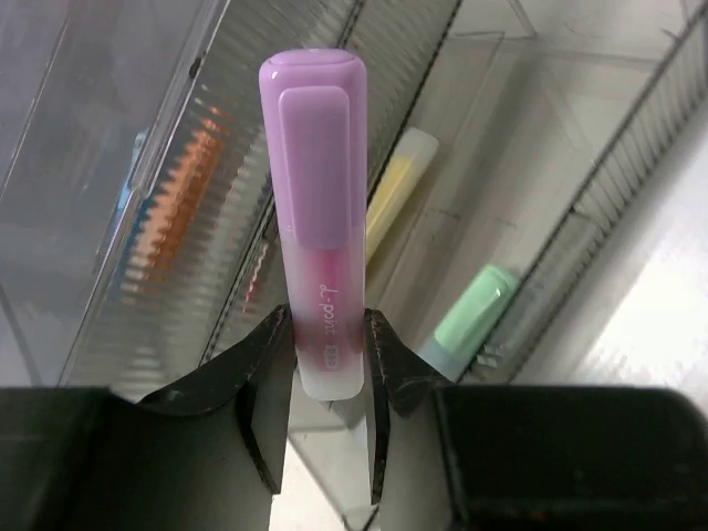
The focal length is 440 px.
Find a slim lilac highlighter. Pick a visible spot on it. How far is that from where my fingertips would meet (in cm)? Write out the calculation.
Where the fingertips would meet: at (330, 318), depth ~ 14.9 cm
Slim lilac highlighter: at (313, 89), depth ~ 9.1 cm
Ahead = object depth - fingertip depth = 9.1 - 14.9 = -5.8 cm
Right of the fingertips ~ -0.1 cm
Down from the fingertips ~ -5.5 cm
Distance = sqrt(ahead**2 + right**2 + down**2) = sqrt((-5.8)**2 + (-0.1)**2 + (-5.5)**2) = 8.0 cm
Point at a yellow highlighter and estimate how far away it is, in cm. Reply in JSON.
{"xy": [416, 148], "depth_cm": 24.5}
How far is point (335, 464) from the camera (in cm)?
26.0
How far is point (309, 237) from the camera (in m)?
0.113
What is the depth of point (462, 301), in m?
0.202
